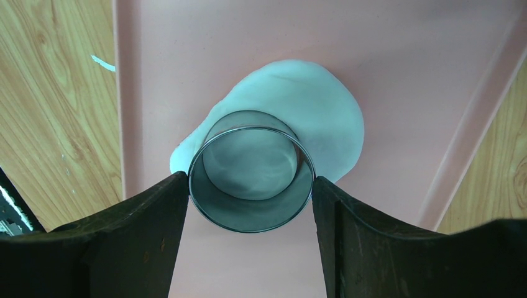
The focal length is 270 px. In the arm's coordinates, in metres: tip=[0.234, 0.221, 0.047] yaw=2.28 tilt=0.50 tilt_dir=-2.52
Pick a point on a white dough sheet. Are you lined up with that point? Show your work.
White dough sheet: pixel (291, 90)
Spot straight below the gripper: (250, 158)
Error right in the picture ≈ 0.025 m
Error up in the picture ≈ 0.046 m
Picture right, in the arm's axes = (cos(yaw), sin(yaw)) = (cos(2.28), sin(2.28)) = (-0.651, 0.759)
Picture up, in the arm's axes = (-sin(yaw), cos(yaw)) = (-0.759, -0.651)
Move = error right × picture right + error up × picture up = 0.025 × (-0.651, 0.759) + 0.046 × (-0.759, -0.651) = (-0.051, -0.011) m
Goal = tip + move = (0.234, 0.221) + (-0.051, -0.011) = (0.183, 0.210) m
Length of the move = √((-0.051)² + (-0.011)²) = 0.052 m
Lined up (within 0.02 m)? 0.052 ≥ 0.02, so no
